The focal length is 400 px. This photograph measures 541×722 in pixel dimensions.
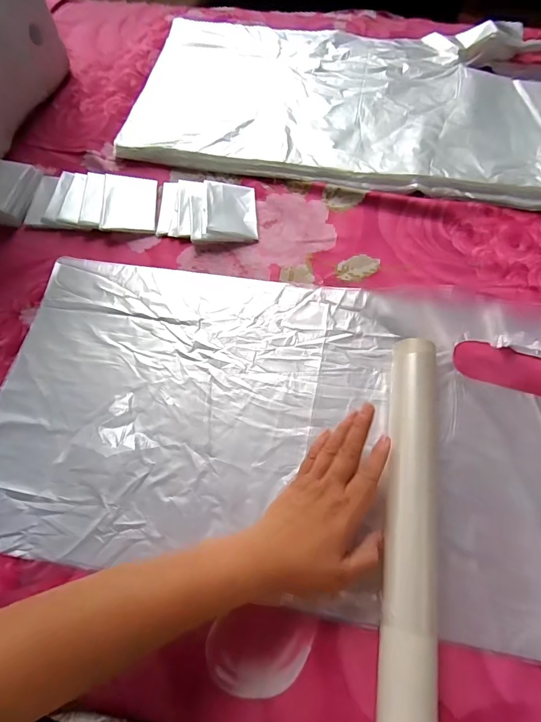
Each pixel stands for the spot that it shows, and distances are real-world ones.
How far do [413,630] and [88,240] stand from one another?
501mm

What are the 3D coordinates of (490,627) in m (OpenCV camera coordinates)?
(0.166, 0.201, 0.299)

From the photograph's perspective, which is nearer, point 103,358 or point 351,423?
point 351,423

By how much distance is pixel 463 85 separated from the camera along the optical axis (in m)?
0.537

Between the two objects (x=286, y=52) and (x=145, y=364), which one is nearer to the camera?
(x=145, y=364)

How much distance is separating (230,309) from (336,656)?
0.324 meters

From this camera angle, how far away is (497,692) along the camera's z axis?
0.943 ft

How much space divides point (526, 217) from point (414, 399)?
290 millimetres

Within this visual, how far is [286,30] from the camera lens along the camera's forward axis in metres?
0.614

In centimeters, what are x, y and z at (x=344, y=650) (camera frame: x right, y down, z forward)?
(5.6, 21.9, 30.0)

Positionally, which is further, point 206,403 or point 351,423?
point 206,403

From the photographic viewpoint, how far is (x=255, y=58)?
579mm

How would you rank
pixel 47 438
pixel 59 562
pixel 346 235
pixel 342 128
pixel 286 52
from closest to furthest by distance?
pixel 59 562
pixel 47 438
pixel 346 235
pixel 342 128
pixel 286 52

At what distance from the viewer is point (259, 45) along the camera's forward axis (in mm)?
591

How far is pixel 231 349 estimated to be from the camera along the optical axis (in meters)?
0.415

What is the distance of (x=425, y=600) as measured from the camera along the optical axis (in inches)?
11.29

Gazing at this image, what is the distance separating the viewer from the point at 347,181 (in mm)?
490

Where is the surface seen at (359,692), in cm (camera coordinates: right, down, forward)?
(6.5, 24.1, 28.8)

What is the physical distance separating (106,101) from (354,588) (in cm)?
67.1

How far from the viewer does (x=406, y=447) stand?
1.098 ft

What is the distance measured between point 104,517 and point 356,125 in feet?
1.800

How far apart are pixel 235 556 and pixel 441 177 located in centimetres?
47.0

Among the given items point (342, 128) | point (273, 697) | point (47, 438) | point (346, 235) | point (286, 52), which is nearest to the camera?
point (273, 697)
